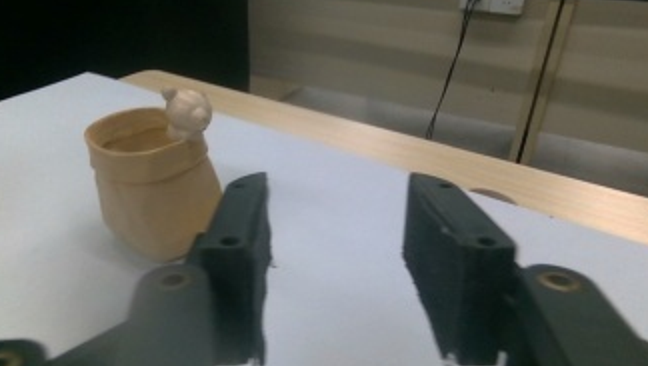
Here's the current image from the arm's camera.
(1) Please give distance of the pot at pixel (x=151, y=187) from point (x=493, y=233). Report lengths in centimeters.
Solution: 21.4
(2) Please give distance of point (x=353, y=263) from point (x=3, y=57). Report lengths in centimeters.
Solution: 85.8
(3) Please give distance of point (x=477, y=101) from point (x=361, y=293). Report lengths in centimeters.
Solution: 132.0
